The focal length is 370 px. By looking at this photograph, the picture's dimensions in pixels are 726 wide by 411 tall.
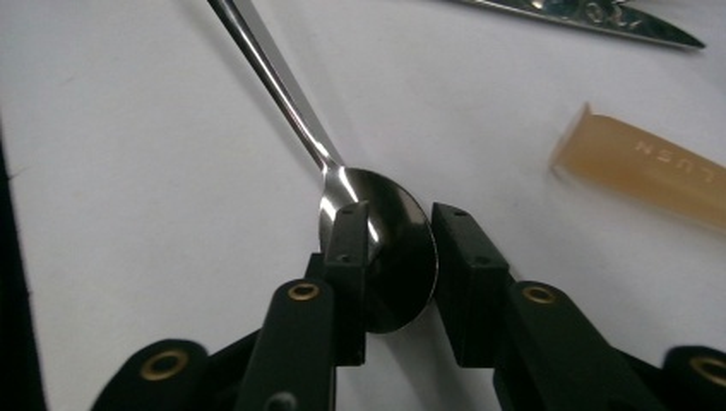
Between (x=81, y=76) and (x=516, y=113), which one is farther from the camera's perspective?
(x=81, y=76)

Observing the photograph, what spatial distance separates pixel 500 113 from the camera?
0.127 meters

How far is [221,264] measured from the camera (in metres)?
0.119

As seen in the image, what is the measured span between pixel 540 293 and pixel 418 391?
49 millimetres

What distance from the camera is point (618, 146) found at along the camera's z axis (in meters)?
0.101

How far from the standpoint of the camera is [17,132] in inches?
5.98

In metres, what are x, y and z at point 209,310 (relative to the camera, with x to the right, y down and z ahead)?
(-0.047, 0.032, 0.113)

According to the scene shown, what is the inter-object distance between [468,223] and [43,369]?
13.3 centimetres

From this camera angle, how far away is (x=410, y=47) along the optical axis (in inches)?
5.62

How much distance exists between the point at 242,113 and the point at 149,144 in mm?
37

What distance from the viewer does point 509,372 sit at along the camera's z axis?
0.208ft

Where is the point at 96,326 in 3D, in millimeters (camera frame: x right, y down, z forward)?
(-84, 38, 116)

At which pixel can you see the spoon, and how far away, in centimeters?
(377, 249), 9.2 centimeters

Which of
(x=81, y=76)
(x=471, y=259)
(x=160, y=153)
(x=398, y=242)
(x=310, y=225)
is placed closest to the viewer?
(x=471, y=259)

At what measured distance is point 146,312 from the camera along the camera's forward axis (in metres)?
0.116

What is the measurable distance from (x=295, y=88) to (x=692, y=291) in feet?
0.459

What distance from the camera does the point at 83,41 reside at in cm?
16.8

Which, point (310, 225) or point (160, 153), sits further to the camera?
point (160, 153)
